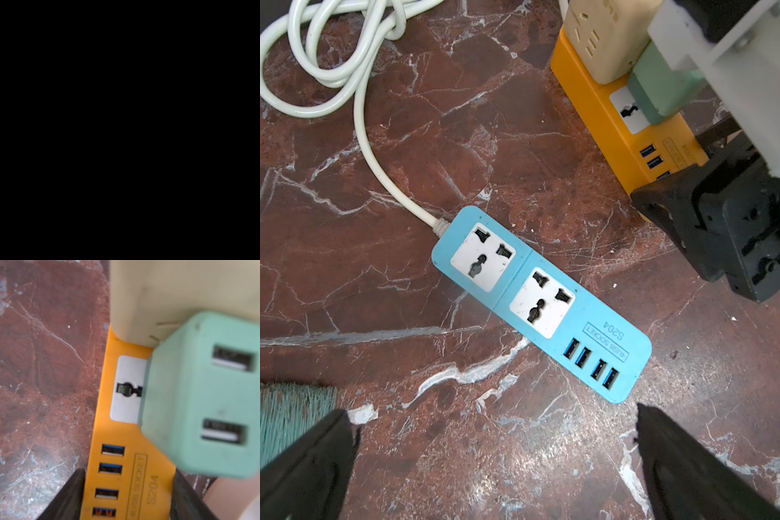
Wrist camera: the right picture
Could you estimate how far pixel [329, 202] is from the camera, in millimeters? 216 mm.
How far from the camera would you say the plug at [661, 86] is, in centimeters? 20.5 cm.
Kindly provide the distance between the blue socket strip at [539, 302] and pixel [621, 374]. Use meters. 0.070 m.
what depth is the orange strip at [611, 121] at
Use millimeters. 225 mm.
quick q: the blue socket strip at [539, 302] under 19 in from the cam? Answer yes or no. Yes.
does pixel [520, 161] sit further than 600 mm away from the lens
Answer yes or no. No.
